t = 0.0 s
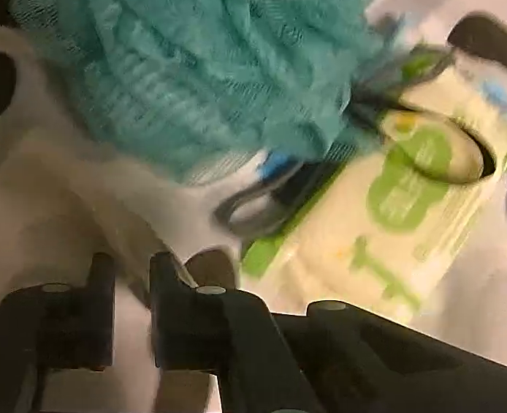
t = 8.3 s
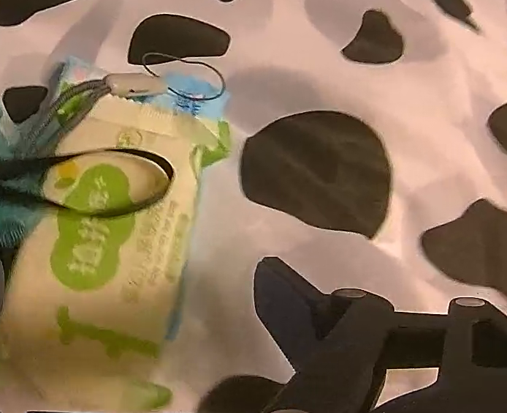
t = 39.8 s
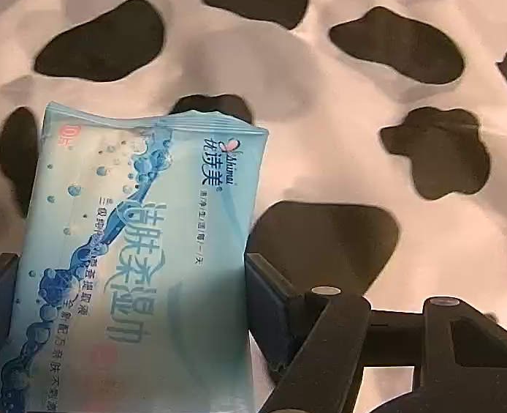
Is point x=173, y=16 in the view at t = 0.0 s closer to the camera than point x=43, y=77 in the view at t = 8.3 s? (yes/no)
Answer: Yes
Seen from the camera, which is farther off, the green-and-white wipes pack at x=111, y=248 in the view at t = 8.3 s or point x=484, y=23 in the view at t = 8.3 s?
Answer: Point x=484, y=23 in the view at t = 8.3 s
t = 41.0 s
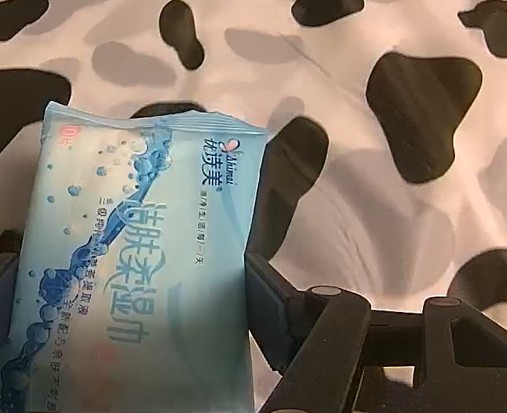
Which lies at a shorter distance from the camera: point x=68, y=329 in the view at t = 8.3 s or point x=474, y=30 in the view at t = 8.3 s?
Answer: Point x=68, y=329 in the view at t = 8.3 s
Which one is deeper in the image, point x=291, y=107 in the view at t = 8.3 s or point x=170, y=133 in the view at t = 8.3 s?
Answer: Point x=291, y=107 in the view at t = 8.3 s
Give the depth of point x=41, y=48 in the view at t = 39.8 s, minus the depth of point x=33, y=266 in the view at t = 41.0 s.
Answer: 18.1 cm
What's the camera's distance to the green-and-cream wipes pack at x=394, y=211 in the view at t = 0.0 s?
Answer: 18.3 cm
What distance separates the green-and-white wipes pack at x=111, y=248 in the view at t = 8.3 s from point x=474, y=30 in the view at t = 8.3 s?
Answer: 27.3 cm
